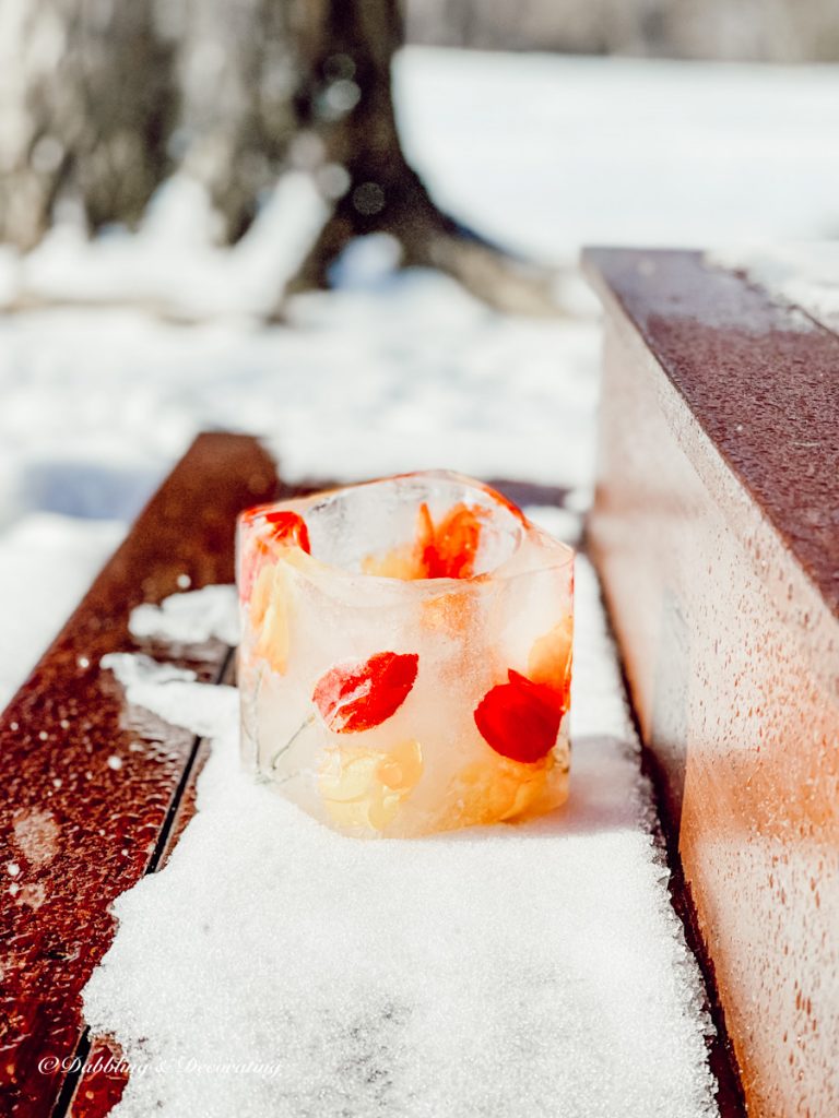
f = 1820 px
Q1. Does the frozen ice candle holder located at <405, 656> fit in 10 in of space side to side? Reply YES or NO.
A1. YES

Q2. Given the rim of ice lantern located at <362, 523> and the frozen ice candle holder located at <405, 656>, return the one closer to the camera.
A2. the frozen ice candle holder

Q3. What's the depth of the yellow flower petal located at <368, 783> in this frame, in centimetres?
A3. 61.5 cm

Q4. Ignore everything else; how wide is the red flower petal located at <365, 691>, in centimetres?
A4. 2.2 cm

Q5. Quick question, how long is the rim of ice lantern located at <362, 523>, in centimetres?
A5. 12.4 cm

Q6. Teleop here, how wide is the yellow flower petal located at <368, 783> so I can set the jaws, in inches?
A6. 1.4 in

